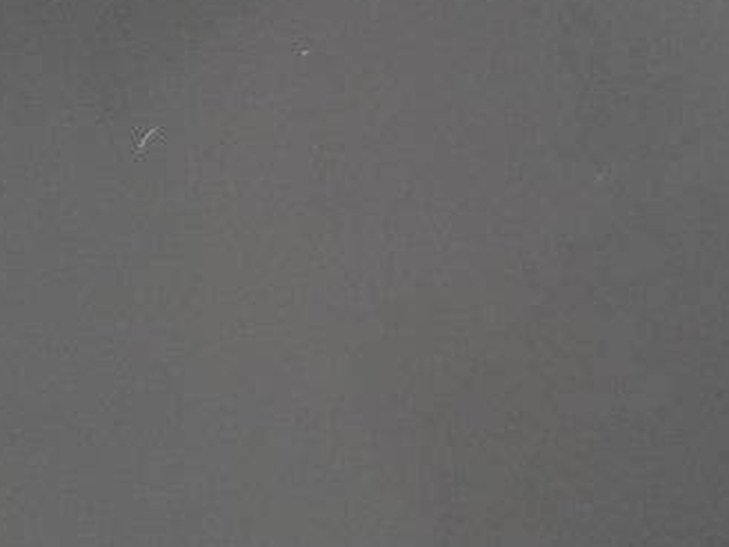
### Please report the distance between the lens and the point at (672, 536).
38.8 centimetres.

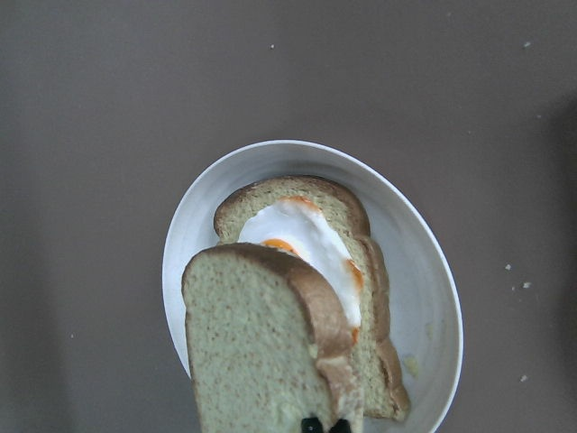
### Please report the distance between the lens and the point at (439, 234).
22.4 centimetres.

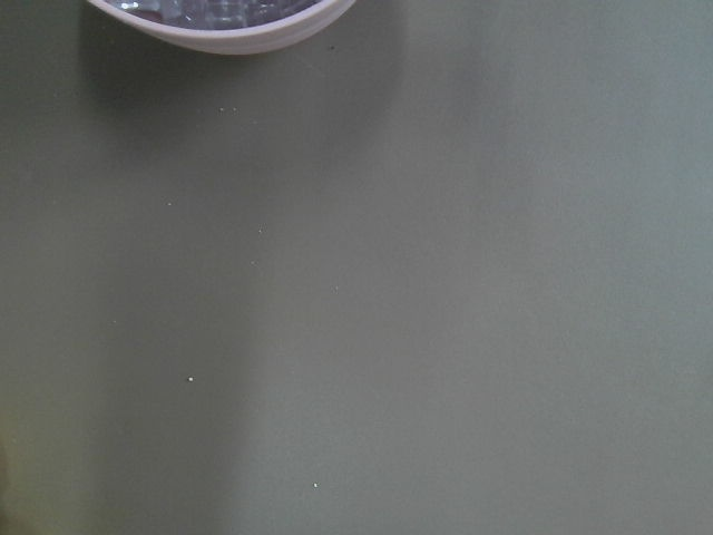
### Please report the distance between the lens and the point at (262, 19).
27.3 centimetres.

